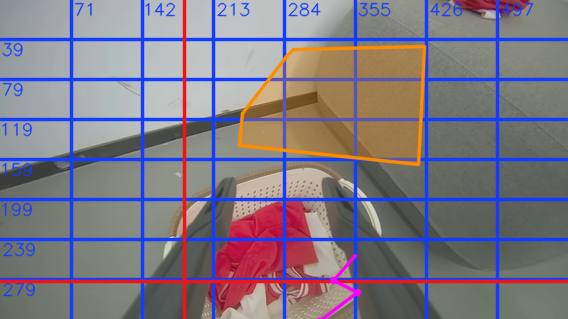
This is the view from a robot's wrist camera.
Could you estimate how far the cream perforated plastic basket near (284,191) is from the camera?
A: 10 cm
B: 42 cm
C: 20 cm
B
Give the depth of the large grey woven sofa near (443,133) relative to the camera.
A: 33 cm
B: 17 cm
A
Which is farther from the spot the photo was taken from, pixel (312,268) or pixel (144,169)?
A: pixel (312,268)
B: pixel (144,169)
B
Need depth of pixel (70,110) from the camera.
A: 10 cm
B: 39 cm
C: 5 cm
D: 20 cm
B
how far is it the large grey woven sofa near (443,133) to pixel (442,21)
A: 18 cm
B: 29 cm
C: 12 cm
A
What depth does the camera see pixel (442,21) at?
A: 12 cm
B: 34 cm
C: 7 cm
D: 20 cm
B
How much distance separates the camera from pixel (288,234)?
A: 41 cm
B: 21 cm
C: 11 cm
A
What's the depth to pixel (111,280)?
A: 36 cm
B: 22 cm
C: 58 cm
A
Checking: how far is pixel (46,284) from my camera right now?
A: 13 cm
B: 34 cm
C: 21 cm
B
